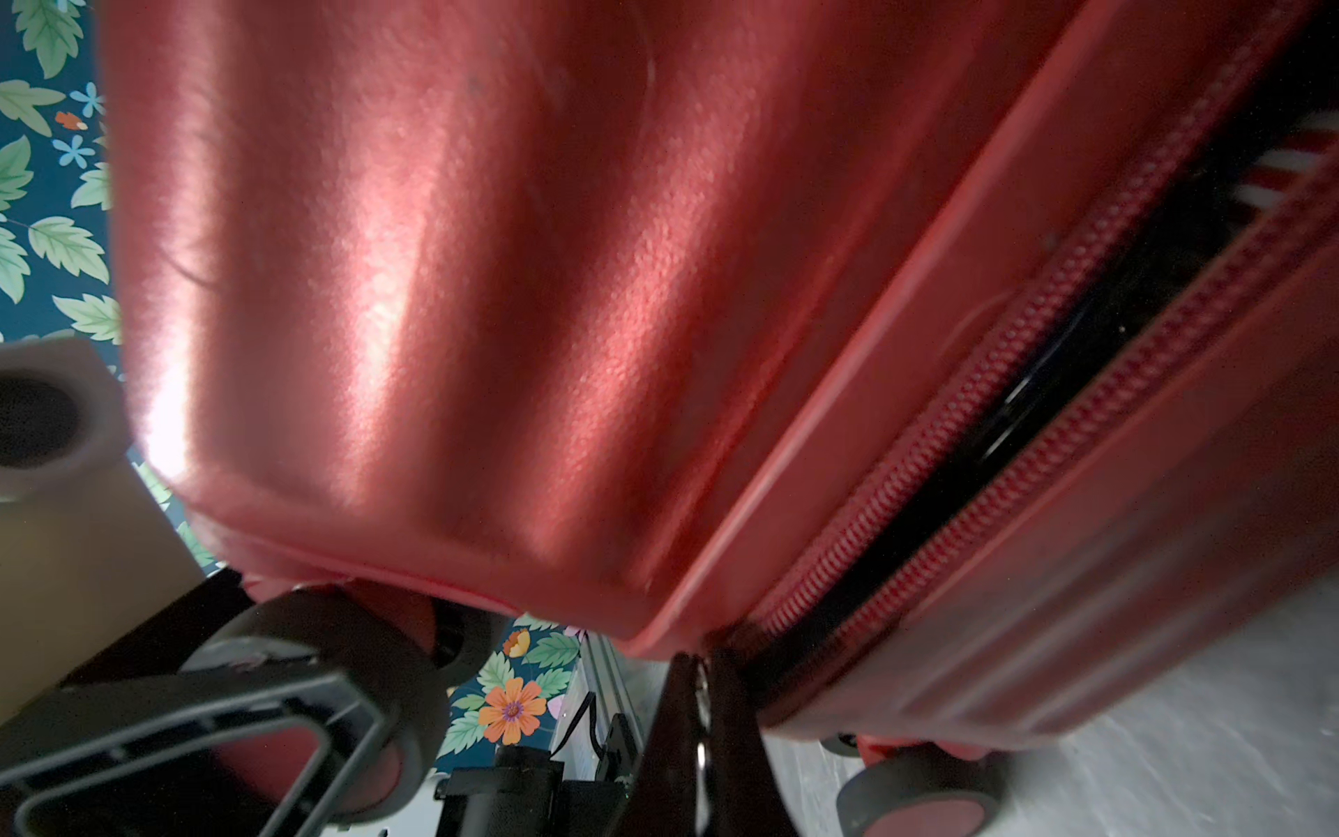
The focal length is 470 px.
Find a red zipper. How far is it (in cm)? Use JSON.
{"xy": [941, 425], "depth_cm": 6.7}
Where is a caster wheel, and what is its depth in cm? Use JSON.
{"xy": [923, 794], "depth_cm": 15.8}
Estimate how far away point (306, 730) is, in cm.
9.6
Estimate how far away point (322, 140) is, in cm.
5.4
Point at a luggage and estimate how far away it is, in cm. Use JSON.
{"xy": [806, 335], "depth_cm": 6.1}
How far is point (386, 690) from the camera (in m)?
0.100
